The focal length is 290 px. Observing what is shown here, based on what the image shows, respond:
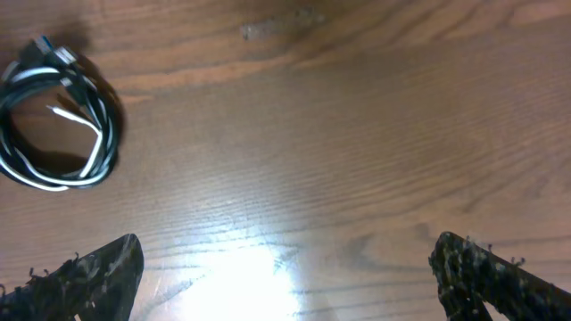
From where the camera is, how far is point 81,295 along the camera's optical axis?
66mm

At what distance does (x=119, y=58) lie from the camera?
28.1cm

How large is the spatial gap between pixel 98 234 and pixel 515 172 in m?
0.432

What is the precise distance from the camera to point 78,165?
28.8 cm

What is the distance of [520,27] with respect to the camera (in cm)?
28.4

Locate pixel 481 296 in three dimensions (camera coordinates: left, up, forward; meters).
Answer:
(-0.051, -0.035, 0.074)

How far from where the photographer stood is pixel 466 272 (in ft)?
0.257

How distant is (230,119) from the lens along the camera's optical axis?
287 mm

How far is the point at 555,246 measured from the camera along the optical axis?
0.301 m

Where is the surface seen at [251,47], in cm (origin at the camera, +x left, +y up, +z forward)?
(3.1, 10.9, 28.2)

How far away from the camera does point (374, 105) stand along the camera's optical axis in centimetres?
28.8

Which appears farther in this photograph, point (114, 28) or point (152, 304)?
point (152, 304)

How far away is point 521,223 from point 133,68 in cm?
42.5

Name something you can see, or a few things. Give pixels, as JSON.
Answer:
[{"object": "cables", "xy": [110, 134]}]

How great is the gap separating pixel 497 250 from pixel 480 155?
102mm

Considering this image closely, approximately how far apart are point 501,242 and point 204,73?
0.351 metres
